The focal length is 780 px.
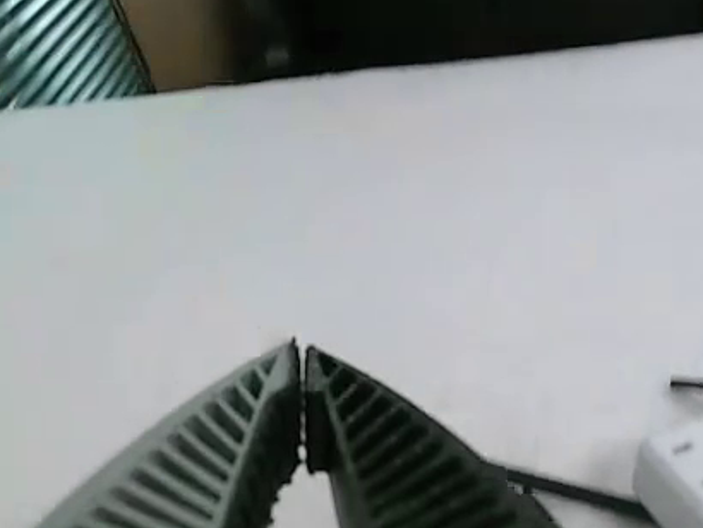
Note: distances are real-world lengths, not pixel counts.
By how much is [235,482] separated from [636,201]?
22.3 centimetres

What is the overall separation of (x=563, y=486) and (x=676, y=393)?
4.4 cm

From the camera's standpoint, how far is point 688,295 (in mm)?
251

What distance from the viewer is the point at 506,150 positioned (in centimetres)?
31.1

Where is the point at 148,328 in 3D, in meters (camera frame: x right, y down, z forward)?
(-0.072, 0.023, 0.276)

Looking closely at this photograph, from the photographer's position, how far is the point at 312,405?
0.120 m

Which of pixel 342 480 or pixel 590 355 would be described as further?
pixel 590 355

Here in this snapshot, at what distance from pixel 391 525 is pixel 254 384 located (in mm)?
33

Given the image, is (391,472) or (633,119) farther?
(633,119)

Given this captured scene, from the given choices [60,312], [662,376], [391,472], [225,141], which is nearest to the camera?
[391,472]

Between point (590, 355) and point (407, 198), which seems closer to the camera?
point (590, 355)

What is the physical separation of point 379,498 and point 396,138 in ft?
0.799

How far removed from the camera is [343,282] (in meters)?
0.276

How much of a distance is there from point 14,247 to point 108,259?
1.86 inches

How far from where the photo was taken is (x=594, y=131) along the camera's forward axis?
0.311m

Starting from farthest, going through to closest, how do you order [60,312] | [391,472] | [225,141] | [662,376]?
1. [225,141]
2. [60,312]
3. [662,376]
4. [391,472]

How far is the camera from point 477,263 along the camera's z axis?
0.894 ft

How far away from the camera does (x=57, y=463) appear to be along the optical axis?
0.806 ft

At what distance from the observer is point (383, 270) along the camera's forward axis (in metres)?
0.277

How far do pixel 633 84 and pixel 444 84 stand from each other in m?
0.079

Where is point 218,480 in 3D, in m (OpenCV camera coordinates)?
(-0.017, 0.027, 0.098)

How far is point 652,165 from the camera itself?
0.293 m

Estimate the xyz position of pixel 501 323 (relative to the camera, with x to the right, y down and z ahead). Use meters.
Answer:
(0.048, 0.019, 0.255)
